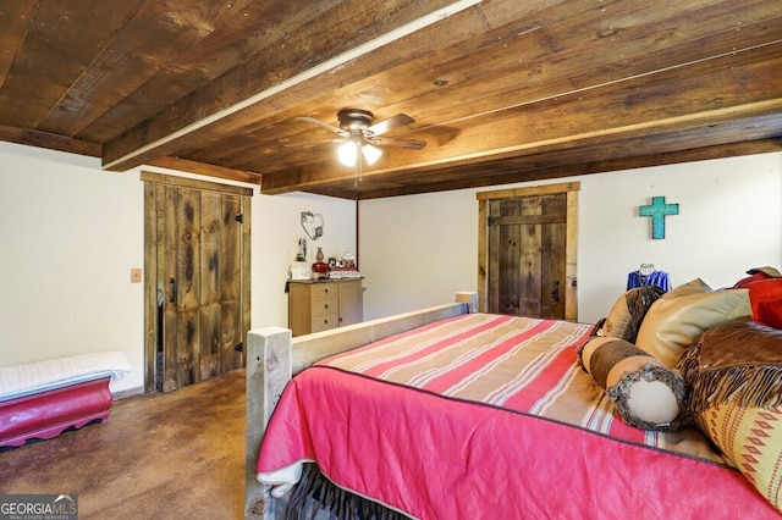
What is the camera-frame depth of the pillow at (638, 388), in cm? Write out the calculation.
Opposite edges: (578, 351), (681, 414)
Real size across the view ≈ 33.2 cm
Apparent size = √((681 - 578)² + (414 - 351)²) = 121 px
Focal length ≈ 370 px
Depth = focal length × real size / apparent size = 370 × 33.2 / 121 = 101.5 cm
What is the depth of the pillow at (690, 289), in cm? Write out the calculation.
Opposite edges: (663, 296), (711, 288)
Real size across the view ≈ 20.4 cm
Apparent size = √((711 - 663)² + (296 - 288)²) = 49 px
Depth = focal length × real size / apparent size = 370 × 20.4 / 49 = 154.0 cm
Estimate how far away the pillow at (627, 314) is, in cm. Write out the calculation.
Opposite edges: (648, 285), (616, 338)
Real size across the view ≈ 28.9 cm
Apparent size = √((648 - 616)² + (338 - 285)²) = 62 px
Depth = focal length × real size / apparent size = 370 × 28.9 / 62 = 172.5 cm
